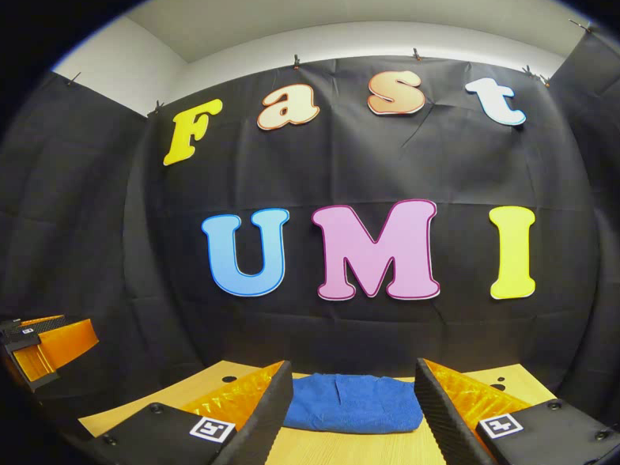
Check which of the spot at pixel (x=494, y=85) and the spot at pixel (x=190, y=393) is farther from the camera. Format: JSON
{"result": "spot at pixel (x=494, y=85)"}

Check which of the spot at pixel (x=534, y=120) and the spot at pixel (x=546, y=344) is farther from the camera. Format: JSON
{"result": "spot at pixel (x=534, y=120)"}

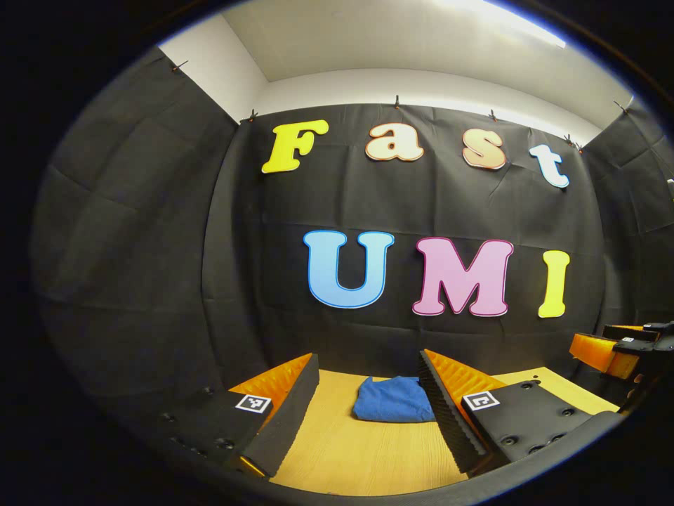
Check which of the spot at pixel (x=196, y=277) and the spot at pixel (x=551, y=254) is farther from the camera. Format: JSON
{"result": "spot at pixel (x=196, y=277)"}

